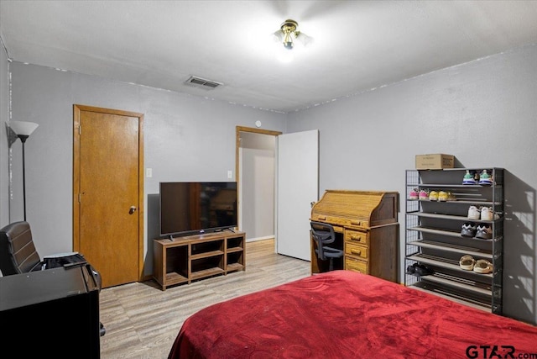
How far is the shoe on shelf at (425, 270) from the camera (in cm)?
319.0
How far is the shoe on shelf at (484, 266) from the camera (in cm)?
269.7
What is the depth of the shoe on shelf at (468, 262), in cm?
281.2
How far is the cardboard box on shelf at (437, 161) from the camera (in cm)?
299.4
